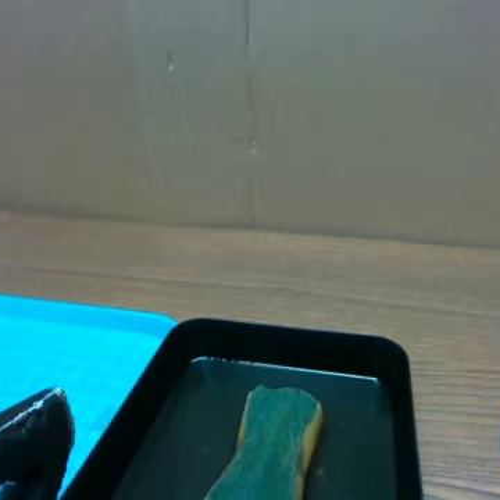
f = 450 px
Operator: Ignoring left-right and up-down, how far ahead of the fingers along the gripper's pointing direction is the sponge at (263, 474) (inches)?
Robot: Around 4.2 in to go.
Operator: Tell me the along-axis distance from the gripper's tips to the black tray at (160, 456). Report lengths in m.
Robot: 0.137 m in the pointing direction.
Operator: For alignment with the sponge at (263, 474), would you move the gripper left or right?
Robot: From what I can see, left.
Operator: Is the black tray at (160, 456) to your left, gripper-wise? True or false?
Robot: true
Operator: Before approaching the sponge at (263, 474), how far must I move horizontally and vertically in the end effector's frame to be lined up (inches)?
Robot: The alignment correction needed for the sponge at (263, 474) in the gripper's frame is 0.5 in left and 5.9 in down.
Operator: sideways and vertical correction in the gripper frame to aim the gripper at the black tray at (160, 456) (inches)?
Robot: Move the gripper 3.2 in left and 6.8 in down.
